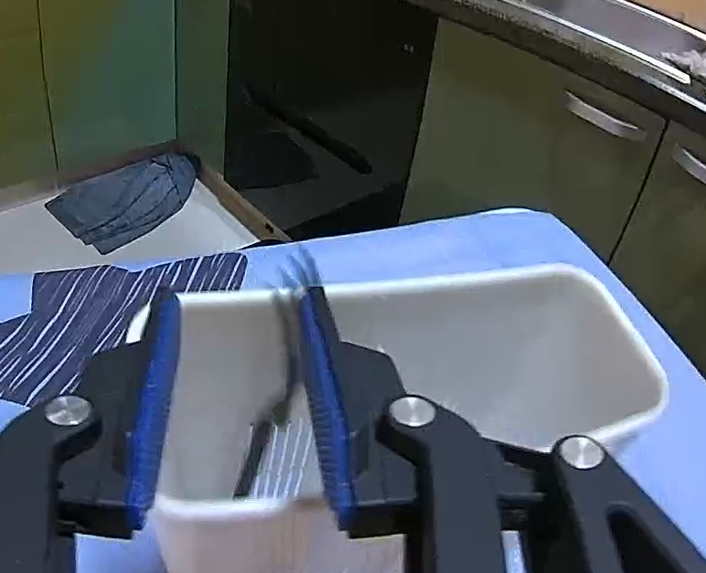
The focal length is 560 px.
Is the surface at x=585, y=90 more remote from the camera than the surface at x=371, y=495? (Y/N) Y
Is the surface at x=262, y=184 more remote from the camera than the surface at x=649, y=179? (Y/N) Y
Is the surface at x=129, y=132 more remote from the camera than the surface at x=294, y=188? (Y/N) Y
